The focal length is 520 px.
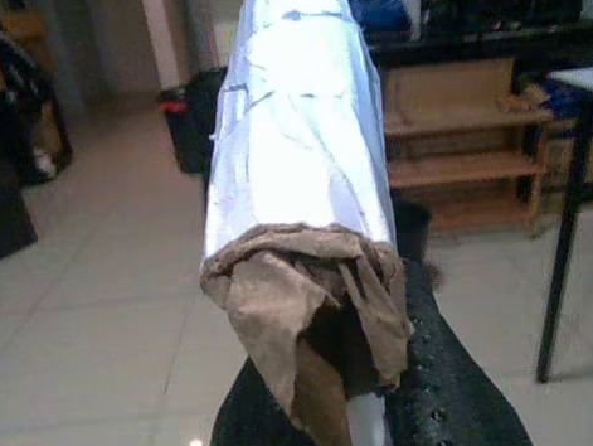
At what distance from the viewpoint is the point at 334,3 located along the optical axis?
156 millimetres

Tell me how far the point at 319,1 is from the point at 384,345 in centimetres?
11.5

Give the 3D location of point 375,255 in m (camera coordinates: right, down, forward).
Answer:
(0.010, 0.004, 0.067)

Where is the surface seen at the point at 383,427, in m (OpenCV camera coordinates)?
(0.011, 0.026, 0.064)

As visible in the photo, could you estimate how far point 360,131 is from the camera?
104mm

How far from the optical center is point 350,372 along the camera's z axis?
6.4cm

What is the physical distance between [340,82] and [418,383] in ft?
0.237

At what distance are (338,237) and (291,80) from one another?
57mm

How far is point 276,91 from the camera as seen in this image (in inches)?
4.31

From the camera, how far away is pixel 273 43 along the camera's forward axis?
128 millimetres

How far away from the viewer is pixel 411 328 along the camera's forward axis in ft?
0.238

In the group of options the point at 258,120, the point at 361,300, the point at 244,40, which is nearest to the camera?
the point at 361,300

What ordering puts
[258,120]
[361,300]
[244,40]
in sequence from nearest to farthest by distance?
[361,300] → [258,120] → [244,40]

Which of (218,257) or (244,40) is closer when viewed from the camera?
(218,257)

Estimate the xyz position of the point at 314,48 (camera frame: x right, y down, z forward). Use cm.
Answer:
(0.4, -4.2, 12.6)

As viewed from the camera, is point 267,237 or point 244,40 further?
point 244,40

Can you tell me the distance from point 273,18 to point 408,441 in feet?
0.382

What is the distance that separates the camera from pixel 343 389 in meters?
0.062

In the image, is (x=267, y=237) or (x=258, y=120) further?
(x=258, y=120)

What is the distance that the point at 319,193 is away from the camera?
77 millimetres

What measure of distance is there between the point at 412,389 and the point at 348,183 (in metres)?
0.033

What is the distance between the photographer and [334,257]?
0.213 feet

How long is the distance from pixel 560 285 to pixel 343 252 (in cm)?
104.5
